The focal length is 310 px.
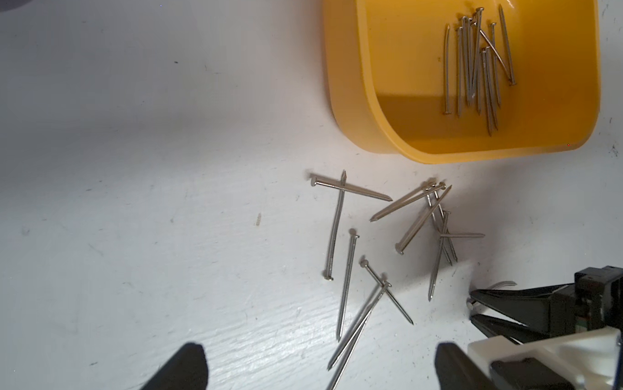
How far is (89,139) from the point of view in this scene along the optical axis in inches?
6.58

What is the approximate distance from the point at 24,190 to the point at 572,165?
0.495 m

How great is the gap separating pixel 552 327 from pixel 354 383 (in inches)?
5.74

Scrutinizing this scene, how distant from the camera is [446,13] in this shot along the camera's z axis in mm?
260

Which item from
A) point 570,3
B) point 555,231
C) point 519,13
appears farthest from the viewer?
point 555,231

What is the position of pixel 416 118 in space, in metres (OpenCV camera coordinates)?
(0.089, -0.060, 0.251)

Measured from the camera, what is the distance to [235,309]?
0.201 metres

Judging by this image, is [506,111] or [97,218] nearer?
[97,218]

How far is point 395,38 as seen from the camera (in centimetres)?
23.9

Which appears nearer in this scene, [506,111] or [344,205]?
[344,205]

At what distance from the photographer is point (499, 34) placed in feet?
0.949

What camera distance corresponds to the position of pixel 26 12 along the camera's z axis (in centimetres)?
15.4

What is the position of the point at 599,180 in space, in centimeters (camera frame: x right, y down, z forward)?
(37.2, -1.8, 37.9)

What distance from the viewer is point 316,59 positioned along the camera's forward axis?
0.216m

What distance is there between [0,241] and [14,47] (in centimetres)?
8.9

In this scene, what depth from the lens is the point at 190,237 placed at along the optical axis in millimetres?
189

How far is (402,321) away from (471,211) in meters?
0.116
